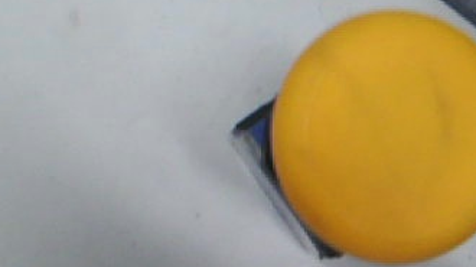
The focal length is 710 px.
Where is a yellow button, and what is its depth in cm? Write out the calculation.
Pixel: (394, 126)
Opposite edges: (393, 12), (393, 261)
Size in the image = 261 - 12 = 249 px
Actual size: about 3.8 cm
Depth = focal length * actual size / size in the image = 710 * 3.8 / 249 = 10.8 cm
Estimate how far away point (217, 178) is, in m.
0.177
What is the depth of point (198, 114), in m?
0.177
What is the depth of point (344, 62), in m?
0.107
